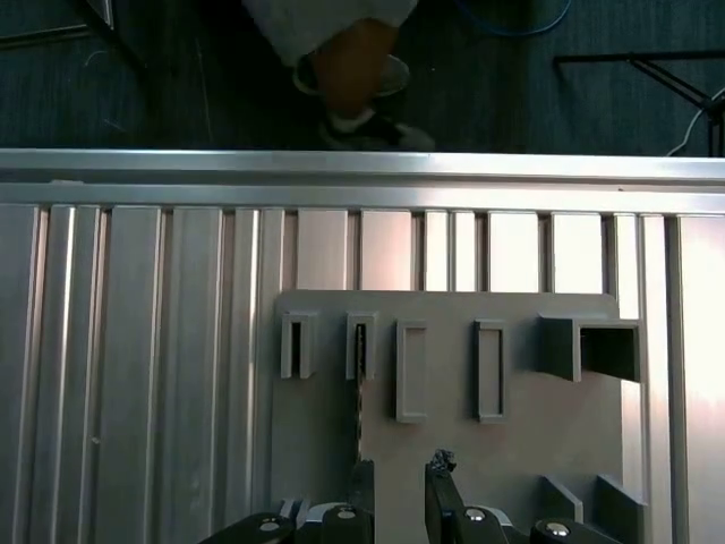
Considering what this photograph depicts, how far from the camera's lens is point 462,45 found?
3.554 feet

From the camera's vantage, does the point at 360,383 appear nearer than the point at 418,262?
Yes

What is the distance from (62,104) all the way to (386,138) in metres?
0.81

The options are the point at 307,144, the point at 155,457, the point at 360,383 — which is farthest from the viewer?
the point at 307,144

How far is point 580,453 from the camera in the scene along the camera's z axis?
0.876ft

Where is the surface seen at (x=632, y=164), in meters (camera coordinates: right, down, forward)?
(0.172, -0.071, 0.281)

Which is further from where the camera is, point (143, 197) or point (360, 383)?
point (143, 197)

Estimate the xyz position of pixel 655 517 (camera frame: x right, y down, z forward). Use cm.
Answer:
(17.8, 14.5, 26.8)

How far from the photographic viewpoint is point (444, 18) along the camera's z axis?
1.09 meters

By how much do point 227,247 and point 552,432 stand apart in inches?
8.97

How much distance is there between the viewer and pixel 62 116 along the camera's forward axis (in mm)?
1101

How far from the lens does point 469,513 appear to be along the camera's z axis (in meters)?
0.12

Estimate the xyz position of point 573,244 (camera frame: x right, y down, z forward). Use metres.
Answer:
(0.133, -0.021, 0.279)

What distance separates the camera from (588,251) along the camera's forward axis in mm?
279

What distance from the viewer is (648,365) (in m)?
0.27

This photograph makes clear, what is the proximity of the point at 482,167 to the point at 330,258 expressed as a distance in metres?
0.11

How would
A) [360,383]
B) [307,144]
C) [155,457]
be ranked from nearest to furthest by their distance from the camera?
1. [360,383]
2. [155,457]
3. [307,144]

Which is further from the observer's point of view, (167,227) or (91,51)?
(91,51)

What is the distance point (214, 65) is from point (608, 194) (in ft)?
3.51

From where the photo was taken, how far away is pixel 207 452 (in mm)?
272

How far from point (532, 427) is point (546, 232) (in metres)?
0.12

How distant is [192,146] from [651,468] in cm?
109.0

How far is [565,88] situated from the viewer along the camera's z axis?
42.25 inches
